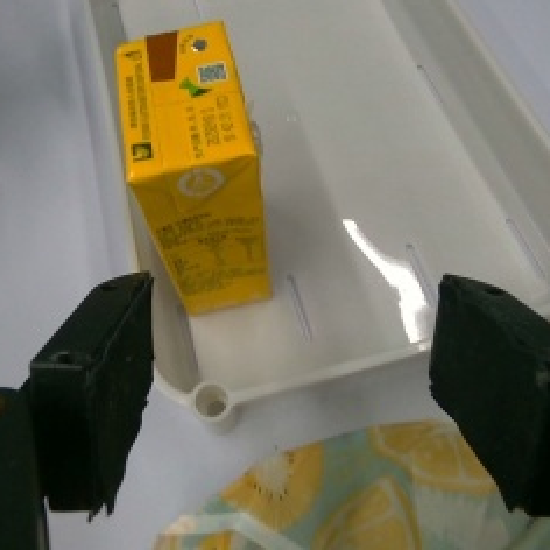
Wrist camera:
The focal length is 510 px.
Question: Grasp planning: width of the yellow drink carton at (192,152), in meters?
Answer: 0.040 m

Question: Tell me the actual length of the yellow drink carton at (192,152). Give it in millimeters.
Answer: 116 mm

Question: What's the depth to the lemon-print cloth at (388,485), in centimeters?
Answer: 15.2 cm

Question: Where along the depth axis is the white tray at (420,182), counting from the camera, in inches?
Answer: 10.9 in

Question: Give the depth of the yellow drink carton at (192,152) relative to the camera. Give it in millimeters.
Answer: 155 mm

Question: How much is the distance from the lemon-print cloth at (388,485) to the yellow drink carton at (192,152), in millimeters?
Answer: 117 mm

